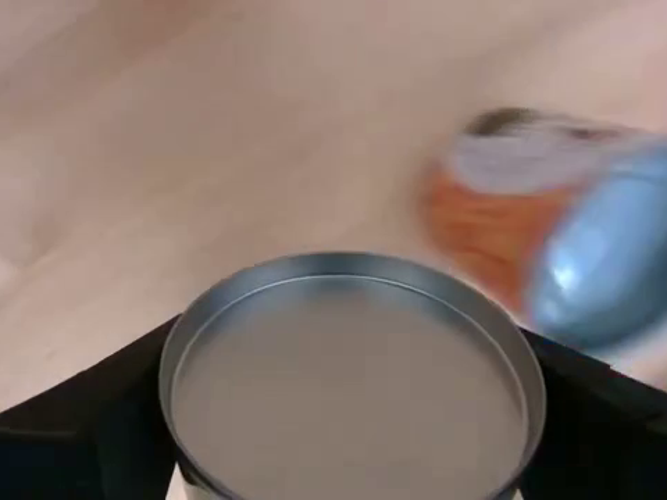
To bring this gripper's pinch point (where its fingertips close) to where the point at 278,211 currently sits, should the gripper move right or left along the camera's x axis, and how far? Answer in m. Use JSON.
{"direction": "left", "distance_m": 0.020}

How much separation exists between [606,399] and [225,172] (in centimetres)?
11.1

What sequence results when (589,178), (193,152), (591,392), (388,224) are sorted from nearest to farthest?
(591,392)
(589,178)
(193,152)
(388,224)

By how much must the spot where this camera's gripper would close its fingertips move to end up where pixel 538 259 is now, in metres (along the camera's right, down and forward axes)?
(0.049, -0.017, 0.004)

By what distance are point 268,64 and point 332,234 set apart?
0.196 ft

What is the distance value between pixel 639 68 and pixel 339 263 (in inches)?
5.54

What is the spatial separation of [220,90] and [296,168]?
3.3 centimetres

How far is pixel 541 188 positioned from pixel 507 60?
0.182 ft

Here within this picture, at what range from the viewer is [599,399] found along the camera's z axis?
0.225ft

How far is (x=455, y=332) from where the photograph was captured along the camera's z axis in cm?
9.9

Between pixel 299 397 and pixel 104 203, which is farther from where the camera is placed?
pixel 104 203

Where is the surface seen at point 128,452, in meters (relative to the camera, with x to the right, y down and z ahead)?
(-0.032, 0.031, 0.066)

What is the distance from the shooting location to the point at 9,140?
0.116 m

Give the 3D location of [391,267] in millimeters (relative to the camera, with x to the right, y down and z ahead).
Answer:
(13, 4, 107)

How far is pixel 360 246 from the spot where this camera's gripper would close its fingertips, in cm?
6.0

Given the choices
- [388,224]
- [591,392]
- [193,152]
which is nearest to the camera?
[591,392]

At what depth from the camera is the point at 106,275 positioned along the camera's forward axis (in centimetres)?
14.0

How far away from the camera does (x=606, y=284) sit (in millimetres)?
136

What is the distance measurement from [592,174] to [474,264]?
40 millimetres

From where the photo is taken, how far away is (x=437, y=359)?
0.093 meters

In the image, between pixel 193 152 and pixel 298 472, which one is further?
pixel 193 152

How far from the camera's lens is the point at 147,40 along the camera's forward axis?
117mm

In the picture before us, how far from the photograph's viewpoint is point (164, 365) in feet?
0.256

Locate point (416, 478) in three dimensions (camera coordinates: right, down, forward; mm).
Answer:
(14, 38, 75)

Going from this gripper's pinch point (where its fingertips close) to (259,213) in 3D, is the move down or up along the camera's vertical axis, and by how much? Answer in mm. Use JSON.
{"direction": "up", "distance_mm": 31}

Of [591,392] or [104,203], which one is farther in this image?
[104,203]

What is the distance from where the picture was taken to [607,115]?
0.173m
